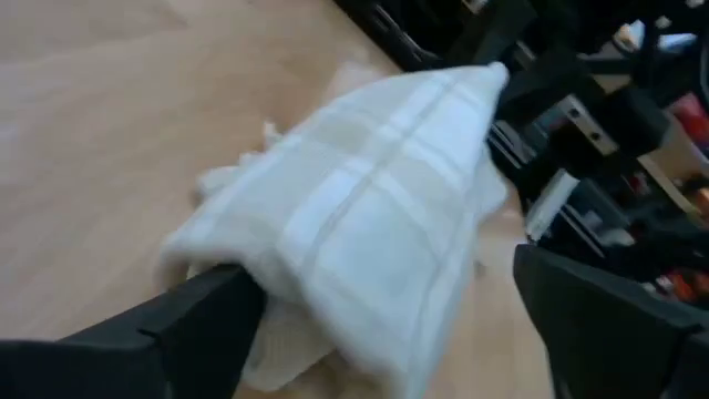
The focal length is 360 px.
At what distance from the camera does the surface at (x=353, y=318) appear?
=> 3.9 inches or so.
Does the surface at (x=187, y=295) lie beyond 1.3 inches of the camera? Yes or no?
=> Yes.
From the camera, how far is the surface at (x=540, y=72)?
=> It's 8.4 inches away.
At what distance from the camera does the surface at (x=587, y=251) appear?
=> Somewhere near 22.2 inches.
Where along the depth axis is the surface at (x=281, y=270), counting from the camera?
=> Maybe 3.8 inches.
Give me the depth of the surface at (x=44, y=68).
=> Maybe 6.3 inches.
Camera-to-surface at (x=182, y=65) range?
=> 8.7 inches or so.
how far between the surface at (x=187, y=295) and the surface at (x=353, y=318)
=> Best guess: 1.8 inches.
